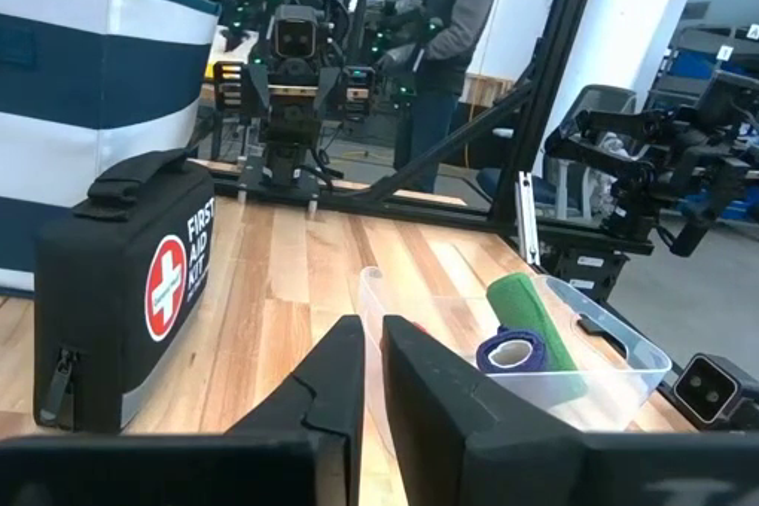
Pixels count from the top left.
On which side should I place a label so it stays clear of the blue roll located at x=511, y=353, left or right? Left.
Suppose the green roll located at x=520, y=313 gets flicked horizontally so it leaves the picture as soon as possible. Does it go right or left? Right.
